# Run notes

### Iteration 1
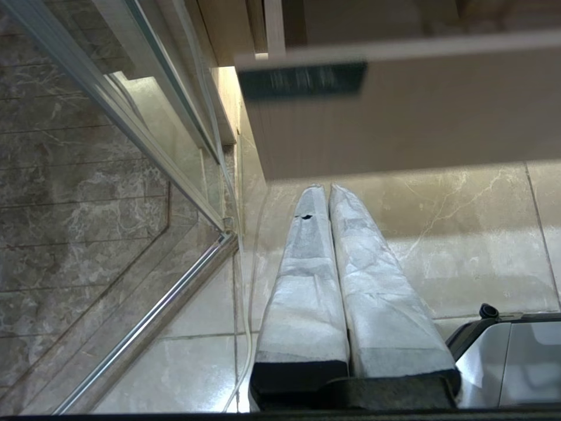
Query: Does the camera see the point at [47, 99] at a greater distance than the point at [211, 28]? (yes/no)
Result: yes

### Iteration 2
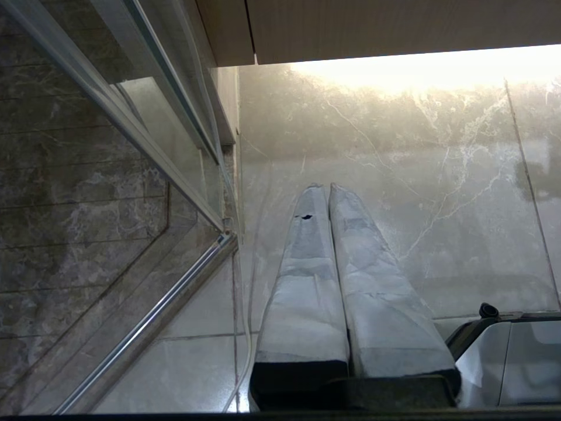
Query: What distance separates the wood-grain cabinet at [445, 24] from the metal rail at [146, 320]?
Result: 621 mm
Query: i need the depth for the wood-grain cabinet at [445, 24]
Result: 507 mm
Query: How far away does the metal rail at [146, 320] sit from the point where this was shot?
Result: 618 mm
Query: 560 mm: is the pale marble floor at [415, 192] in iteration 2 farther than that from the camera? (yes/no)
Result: yes

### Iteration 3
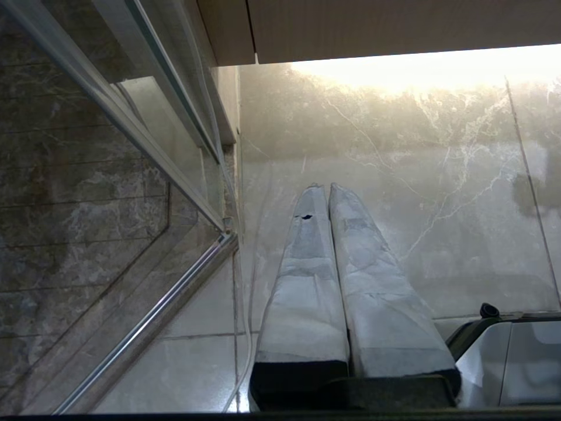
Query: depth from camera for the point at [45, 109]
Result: 749 mm
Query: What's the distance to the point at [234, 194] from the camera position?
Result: 685 mm
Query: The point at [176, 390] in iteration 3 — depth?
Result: 609 mm
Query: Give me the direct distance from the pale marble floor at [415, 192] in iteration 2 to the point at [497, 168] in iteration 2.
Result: 167 mm
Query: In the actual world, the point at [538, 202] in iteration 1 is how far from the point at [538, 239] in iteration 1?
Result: 72 mm
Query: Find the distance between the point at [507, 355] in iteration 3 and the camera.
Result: 425 mm
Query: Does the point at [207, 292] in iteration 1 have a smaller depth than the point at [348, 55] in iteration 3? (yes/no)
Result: no
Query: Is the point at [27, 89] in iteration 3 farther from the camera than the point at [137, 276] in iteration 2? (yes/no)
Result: yes
